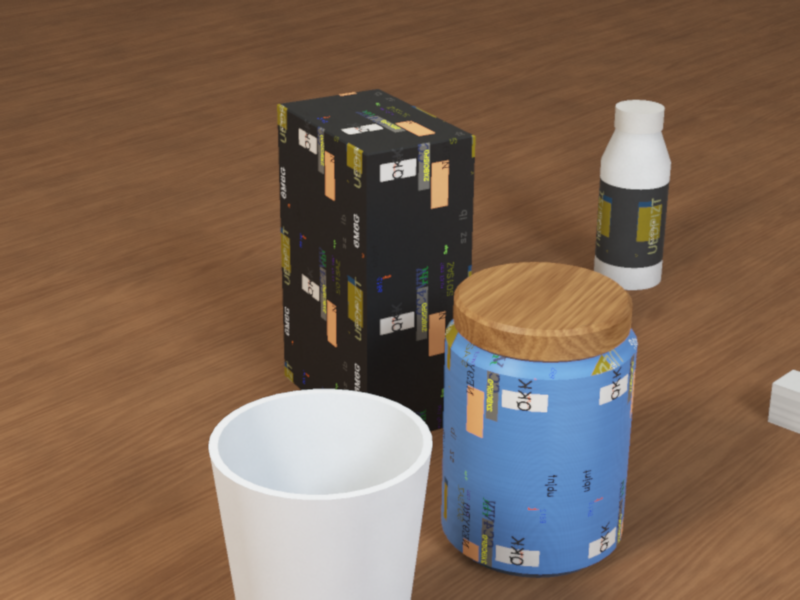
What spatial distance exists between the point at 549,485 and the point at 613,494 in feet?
0.119

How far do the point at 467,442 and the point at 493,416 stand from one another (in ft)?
0.072

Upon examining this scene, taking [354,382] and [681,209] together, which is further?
[681,209]

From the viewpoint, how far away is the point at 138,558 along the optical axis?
654 mm

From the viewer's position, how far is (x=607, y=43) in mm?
1526

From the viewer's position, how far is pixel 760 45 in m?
1.522

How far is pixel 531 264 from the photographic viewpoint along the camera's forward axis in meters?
0.656

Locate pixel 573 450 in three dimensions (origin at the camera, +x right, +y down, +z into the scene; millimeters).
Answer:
(73, 63, 611)

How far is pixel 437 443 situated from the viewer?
75.1 centimetres

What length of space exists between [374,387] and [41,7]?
1.079 meters

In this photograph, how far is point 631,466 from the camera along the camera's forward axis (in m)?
0.731

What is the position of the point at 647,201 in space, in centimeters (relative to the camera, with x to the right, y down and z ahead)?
(15.4, -6.1, 91.0)

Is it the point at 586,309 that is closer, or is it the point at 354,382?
the point at 586,309

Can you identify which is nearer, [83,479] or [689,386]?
[83,479]

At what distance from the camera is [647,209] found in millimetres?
913

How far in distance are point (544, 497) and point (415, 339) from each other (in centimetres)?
14.2

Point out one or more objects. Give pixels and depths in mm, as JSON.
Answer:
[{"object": "bottle", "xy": [633, 197], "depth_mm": 909}, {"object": "box", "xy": [372, 245], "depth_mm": 700}]

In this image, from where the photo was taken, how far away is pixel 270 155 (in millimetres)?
1179
